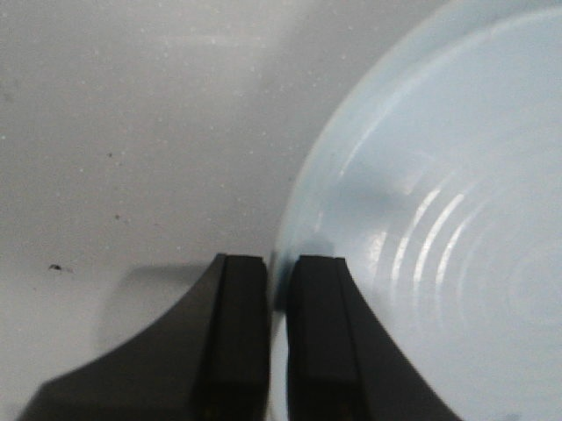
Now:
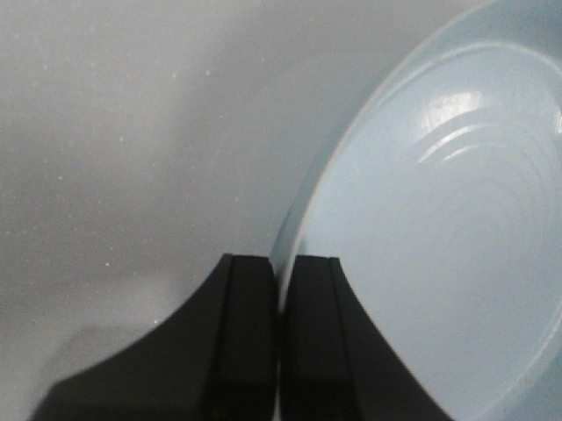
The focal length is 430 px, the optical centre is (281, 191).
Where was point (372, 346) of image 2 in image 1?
on the gripper
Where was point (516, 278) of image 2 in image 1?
out of view
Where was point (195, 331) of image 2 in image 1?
on the gripper
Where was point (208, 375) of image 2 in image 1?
on the gripper
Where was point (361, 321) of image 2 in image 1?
on the gripper
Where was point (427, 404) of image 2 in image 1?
on the gripper
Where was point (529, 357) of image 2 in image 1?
out of view
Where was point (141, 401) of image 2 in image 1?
on the gripper
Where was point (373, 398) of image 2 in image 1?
on the gripper
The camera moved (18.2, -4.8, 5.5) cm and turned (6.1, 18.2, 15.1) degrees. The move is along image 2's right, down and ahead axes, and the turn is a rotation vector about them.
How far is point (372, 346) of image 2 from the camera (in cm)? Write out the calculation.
In image 1: it moves with the camera, so can't triangulate
Depth by eye ≈ 8.0 cm
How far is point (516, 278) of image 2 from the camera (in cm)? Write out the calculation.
In image 1: out of view, so can't triangulate
Depth by eye ≈ 18.3 cm
